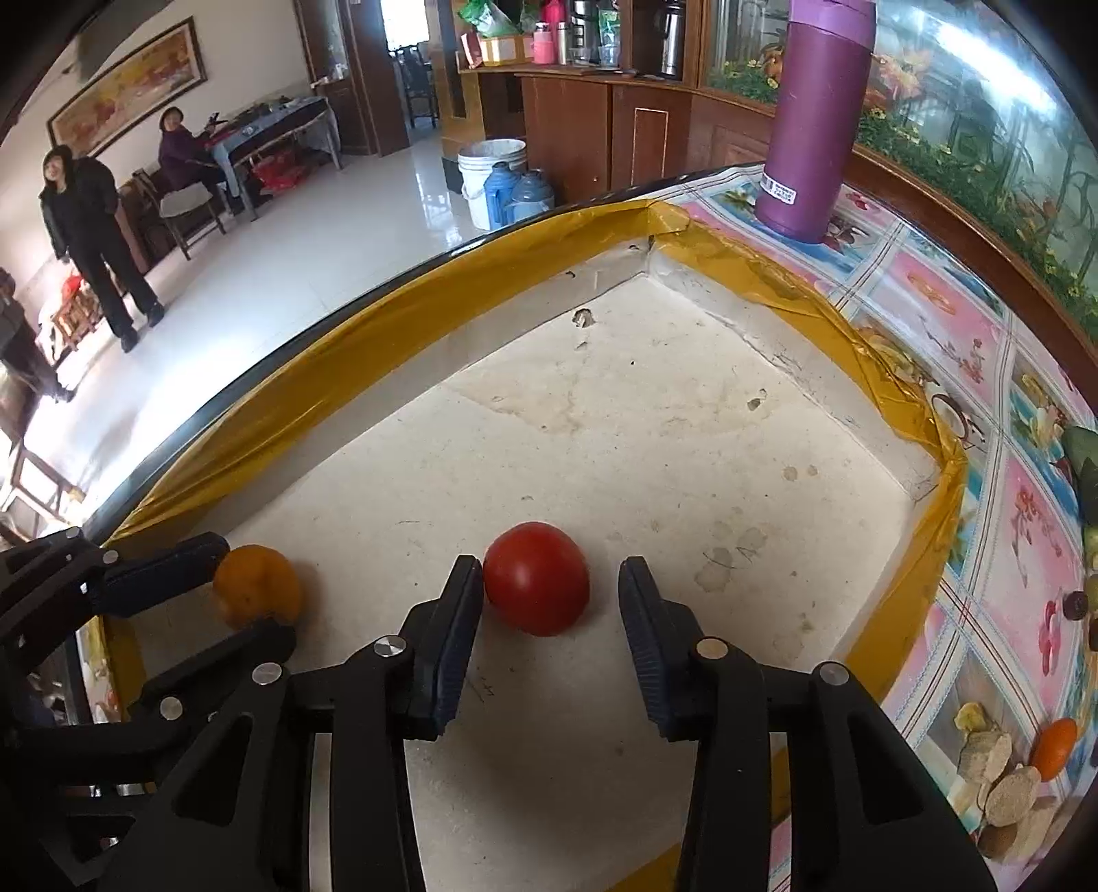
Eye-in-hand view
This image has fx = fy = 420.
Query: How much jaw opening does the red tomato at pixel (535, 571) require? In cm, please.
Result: 3 cm
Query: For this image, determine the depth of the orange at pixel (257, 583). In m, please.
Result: 0.11 m
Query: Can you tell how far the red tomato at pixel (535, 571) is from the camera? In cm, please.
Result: 11 cm
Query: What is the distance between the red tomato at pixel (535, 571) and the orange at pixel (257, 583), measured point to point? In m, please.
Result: 0.09 m
